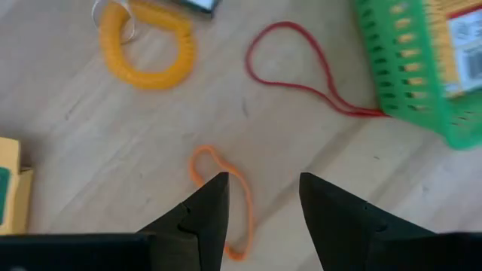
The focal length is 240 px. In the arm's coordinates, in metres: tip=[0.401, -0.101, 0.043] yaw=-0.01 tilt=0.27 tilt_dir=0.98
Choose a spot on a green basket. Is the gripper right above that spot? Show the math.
Green basket: at (422, 68)
Spot straight below the gripper: (248, 159)
Error right in the image ≈ 0.072 m
Error up in the image ≈ 0.050 m
Image right, in the arm's axes = (cos(yaw), sin(yaw)) = (cos(-0.01), sin(-0.01)) = (1.000, -0.010)
Image up, in the arm's axes = (-sin(yaw), cos(yaw)) = (0.010, 1.000)
Move = error right * image right + error up * image up = 0.072 * (1.000, -0.010) + 0.050 * (0.010, 1.000) = (0.072, 0.049) m
Goal = tip + move = (0.401, -0.101) + (0.072, 0.049) = (0.473, -0.052) m
Distance to move = sqrt(0.072^2 + 0.049^2) = 0.087 m
Lined up (within 0.02 m)? 0.087 >= 0.02, so no
